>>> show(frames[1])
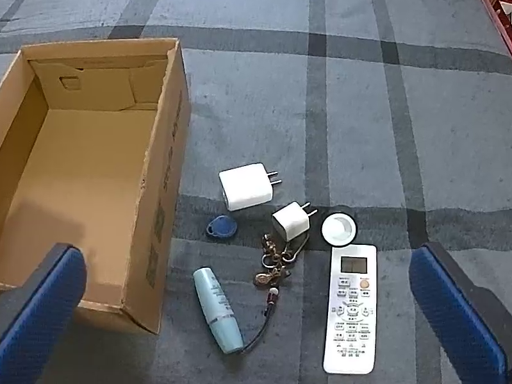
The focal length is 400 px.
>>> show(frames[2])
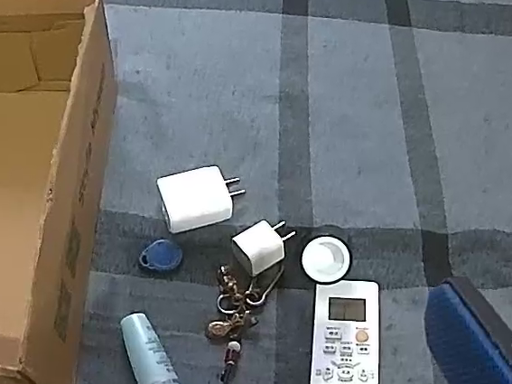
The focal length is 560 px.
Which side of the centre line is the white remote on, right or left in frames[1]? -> Right.
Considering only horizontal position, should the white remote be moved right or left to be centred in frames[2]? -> Left.
